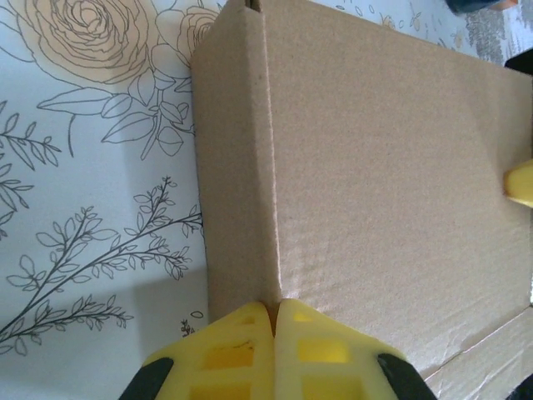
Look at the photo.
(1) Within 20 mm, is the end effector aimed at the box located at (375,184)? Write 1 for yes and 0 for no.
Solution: 0
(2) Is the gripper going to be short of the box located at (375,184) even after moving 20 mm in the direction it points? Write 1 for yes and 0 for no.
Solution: 1
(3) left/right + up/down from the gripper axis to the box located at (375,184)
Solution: 37 mm right, 25 mm up
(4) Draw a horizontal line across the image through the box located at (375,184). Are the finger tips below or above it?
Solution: below
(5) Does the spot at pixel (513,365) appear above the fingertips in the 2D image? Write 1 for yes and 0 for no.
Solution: 0
